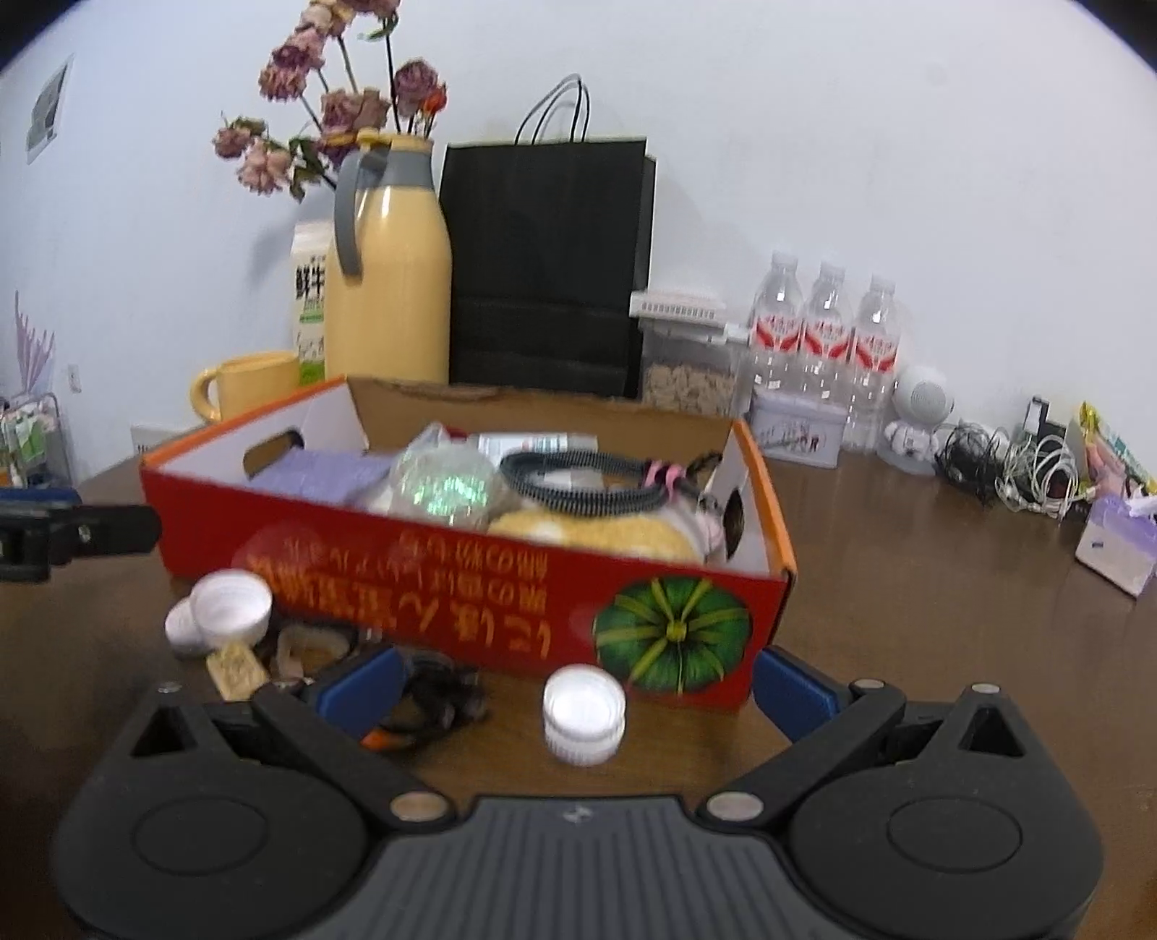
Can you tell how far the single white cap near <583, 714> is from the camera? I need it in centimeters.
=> 18.1 cm.
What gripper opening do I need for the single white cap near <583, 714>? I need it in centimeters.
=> 3.0 cm.
